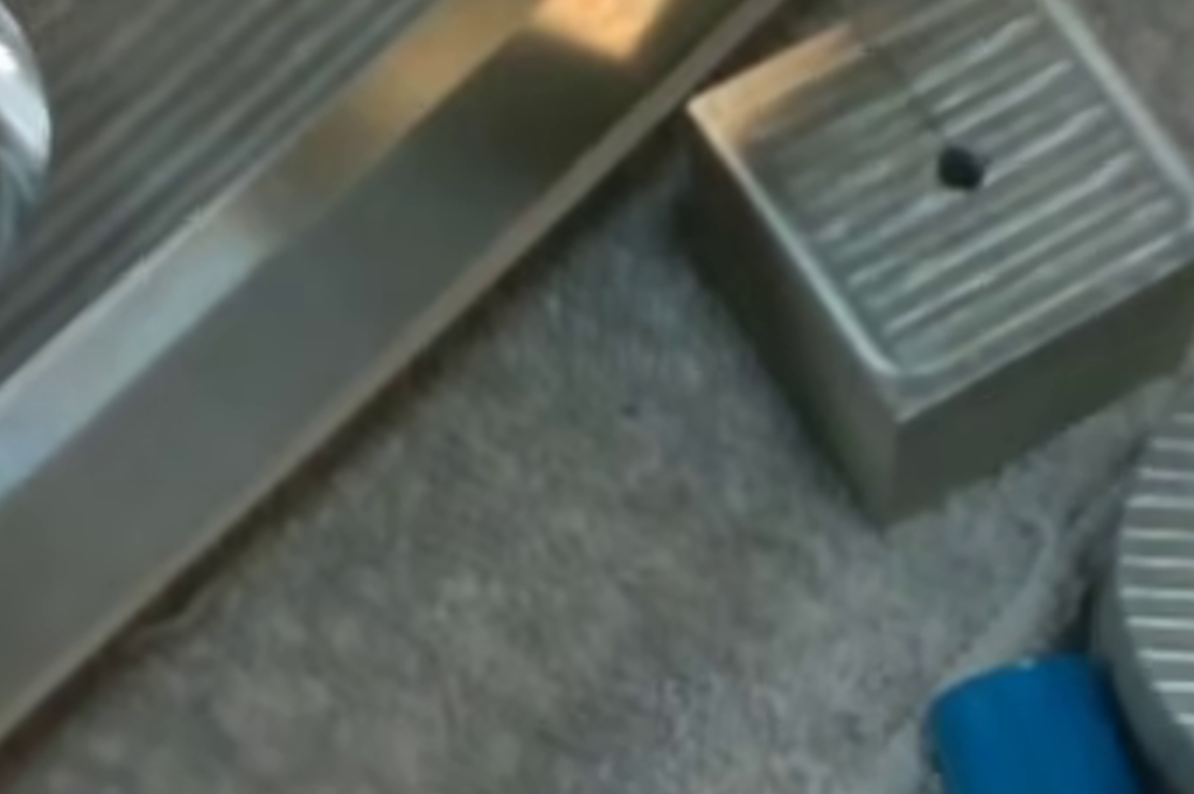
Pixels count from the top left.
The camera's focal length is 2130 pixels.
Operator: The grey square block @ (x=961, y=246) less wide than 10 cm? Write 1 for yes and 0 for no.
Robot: 1
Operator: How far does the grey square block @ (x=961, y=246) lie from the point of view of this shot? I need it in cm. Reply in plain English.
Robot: The z-distance from the camera to the grey square block @ (x=961, y=246) is 20.5 cm.
